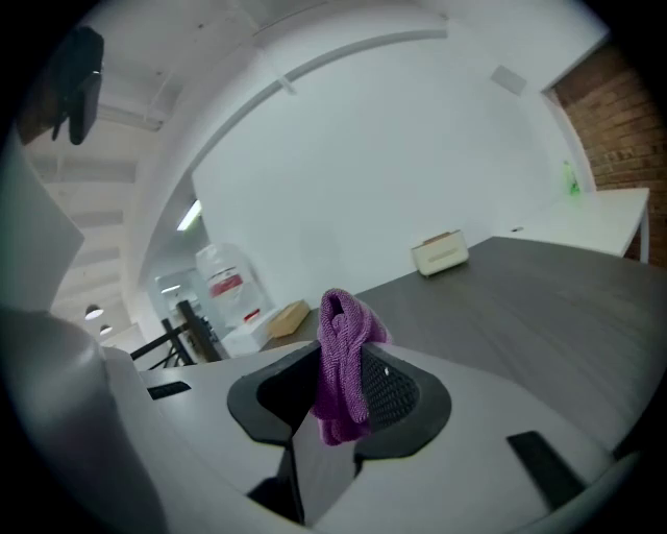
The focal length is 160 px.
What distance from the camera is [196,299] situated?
3225mm

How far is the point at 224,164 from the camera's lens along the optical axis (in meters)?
0.803

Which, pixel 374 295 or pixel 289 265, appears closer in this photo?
pixel 374 295

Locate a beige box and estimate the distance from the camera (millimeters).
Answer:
(441, 250), 520 millimeters

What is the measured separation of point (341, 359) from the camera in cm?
9.2

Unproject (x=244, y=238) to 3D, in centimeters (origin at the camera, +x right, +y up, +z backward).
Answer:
(-58.8, 16.6, -87.3)

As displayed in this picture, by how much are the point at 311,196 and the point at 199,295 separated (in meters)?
4.487

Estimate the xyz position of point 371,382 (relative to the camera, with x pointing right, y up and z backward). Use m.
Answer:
(0.019, -0.070, -0.080)

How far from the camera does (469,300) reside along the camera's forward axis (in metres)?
0.332

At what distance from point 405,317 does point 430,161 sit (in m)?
0.699

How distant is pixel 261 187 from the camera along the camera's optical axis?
786 mm

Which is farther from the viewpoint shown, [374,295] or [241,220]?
[241,220]

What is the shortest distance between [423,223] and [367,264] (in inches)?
12.94

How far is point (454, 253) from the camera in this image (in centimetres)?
50.5

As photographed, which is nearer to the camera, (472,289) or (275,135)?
(472,289)

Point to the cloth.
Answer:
(344,361)

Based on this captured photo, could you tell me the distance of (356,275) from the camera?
78.0 cm

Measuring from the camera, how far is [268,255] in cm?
85.8

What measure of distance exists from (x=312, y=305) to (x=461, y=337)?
73.8cm
